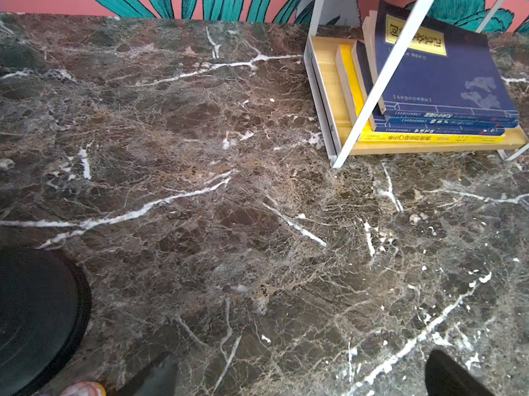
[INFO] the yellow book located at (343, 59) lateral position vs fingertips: Right: 0.064m
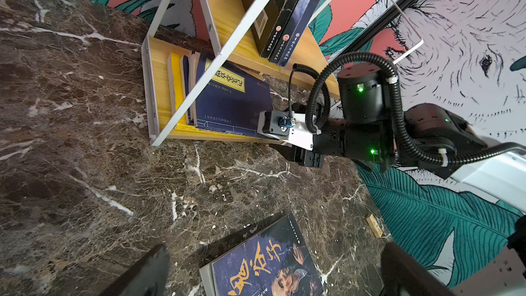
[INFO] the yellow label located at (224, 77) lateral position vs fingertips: Left: 0.087m
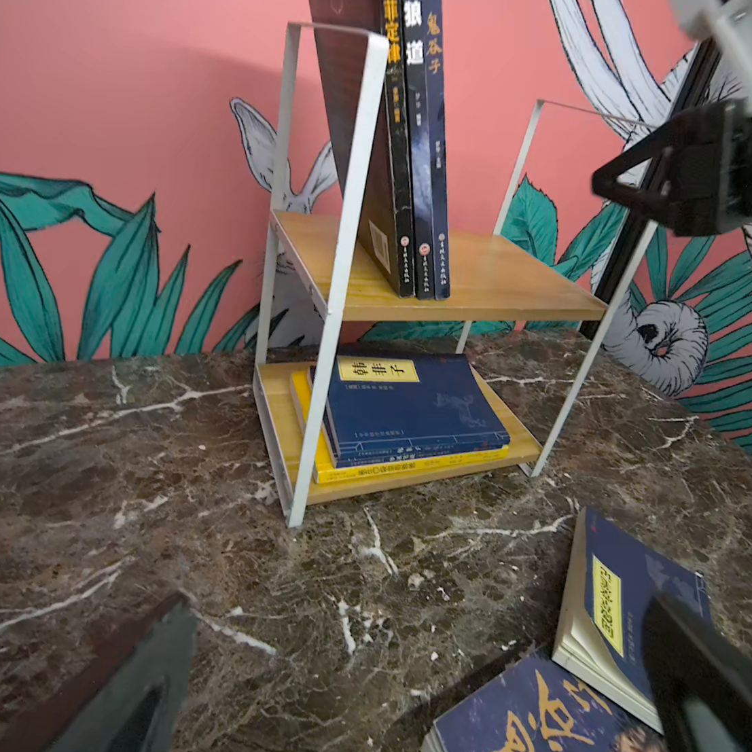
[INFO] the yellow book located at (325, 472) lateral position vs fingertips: Left: 0.074m
